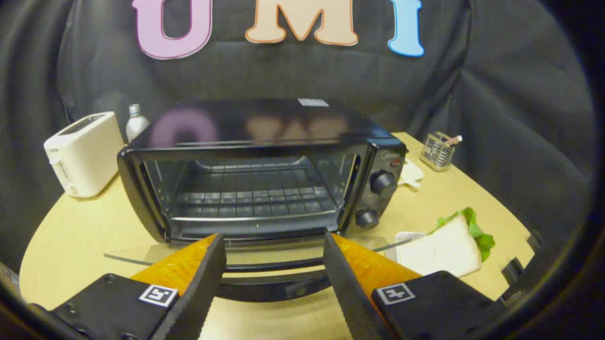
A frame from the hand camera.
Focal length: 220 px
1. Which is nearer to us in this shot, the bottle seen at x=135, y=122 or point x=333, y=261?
point x=333, y=261
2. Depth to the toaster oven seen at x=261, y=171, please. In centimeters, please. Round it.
approx. 40 cm
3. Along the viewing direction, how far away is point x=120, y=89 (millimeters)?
approx. 495 mm
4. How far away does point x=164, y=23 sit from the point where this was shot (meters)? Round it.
approx. 0.41 m
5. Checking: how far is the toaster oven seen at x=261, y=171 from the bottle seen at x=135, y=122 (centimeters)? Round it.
approx. 30 cm
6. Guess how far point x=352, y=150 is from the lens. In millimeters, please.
approx. 223 mm
